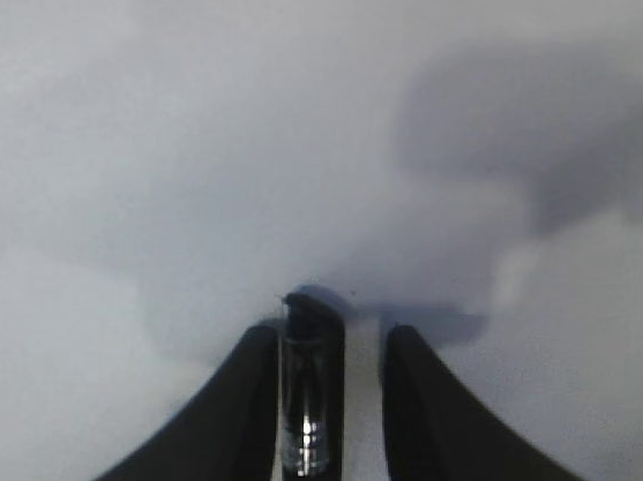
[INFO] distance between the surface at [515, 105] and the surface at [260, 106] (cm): 5.2
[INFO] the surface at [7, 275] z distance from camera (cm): 11.7
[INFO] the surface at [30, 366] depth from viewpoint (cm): 12.1
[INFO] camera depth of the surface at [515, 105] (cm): 11.6
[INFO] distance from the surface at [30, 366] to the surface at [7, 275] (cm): 2.0
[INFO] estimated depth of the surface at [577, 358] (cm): 12.9
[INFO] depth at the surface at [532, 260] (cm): 12.3
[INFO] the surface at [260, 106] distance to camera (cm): 11.3
